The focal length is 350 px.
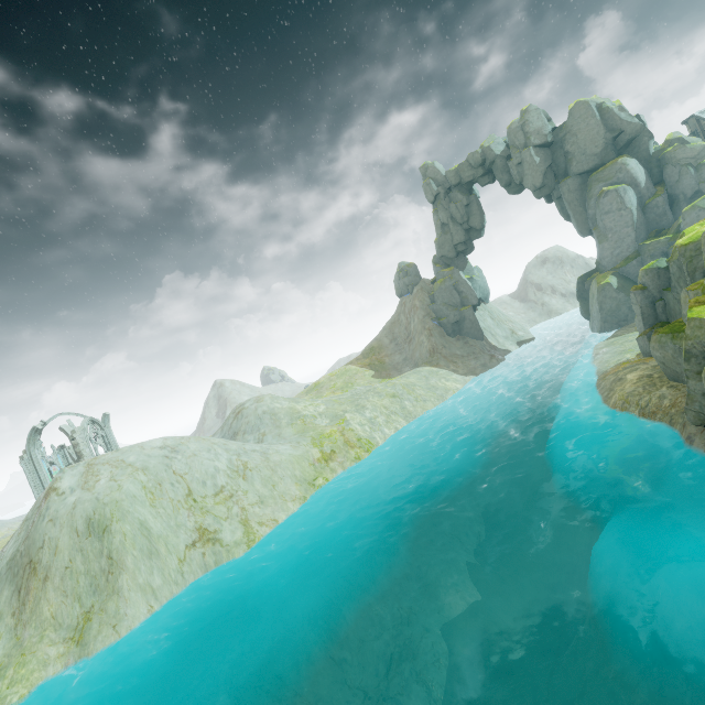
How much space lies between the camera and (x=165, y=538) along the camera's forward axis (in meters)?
20.8

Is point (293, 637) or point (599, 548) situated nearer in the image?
point (599, 548)

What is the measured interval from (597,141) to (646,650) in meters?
47.3

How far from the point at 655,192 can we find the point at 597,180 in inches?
229

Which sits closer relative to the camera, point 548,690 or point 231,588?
point 548,690

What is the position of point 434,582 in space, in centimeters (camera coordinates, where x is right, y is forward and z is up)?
(465, 1998, -1302)

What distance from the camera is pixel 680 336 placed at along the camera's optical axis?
1606 centimetres

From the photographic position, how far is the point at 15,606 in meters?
18.9

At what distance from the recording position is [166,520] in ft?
70.5

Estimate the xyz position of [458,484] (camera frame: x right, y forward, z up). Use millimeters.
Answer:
(8350, 27688, -10340)

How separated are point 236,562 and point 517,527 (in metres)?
19.6

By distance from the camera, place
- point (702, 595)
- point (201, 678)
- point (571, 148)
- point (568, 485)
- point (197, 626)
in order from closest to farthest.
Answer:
1. point (702, 595)
2. point (201, 678)
3. point (197, 626)
4. point (568, 485)
5. point (571, 148)

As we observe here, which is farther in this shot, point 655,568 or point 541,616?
point 541,616

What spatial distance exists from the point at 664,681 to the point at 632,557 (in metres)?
3.40

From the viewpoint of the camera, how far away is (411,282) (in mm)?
57312

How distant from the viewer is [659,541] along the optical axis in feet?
40.4

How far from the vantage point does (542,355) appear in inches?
1927

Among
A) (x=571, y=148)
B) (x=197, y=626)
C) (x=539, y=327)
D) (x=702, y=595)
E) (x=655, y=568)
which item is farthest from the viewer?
(x=539, y=327)

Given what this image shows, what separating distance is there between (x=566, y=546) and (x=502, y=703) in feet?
31.5

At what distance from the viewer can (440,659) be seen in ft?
52.9

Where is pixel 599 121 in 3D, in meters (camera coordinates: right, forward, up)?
(27.56, 39.28, 25.72)

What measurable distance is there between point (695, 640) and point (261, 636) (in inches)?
667

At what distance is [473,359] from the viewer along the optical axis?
152 ft
